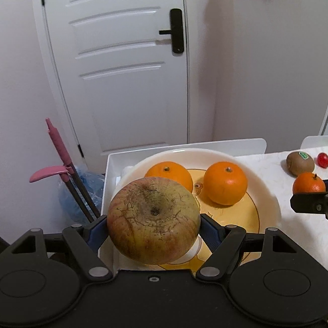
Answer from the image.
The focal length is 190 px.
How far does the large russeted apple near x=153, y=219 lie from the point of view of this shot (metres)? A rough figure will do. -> Relative to the camera, the large russeted apple near x=153, y=219 sits at a depth of 0.12 metres.
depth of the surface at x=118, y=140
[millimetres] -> The surface at x=118, y=140 appears at a camera distance of 1217 millimetres.
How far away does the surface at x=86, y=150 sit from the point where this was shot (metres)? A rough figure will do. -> Looking through the camera, the surface at x=86, y=150 is about 1.22 metres away.
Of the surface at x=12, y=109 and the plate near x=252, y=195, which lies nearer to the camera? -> Weighing the surface at x=12, y=109 against the plate near x=252, y=195 for camera distance, the nearer is the plate near x=252, y=195.
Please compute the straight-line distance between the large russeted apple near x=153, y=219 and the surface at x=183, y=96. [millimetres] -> A straight line from the large russeted apple near x=153, y=219 to the surface at x=183, y=96 would be 1075 millimetres long.
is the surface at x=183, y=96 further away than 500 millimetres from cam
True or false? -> true
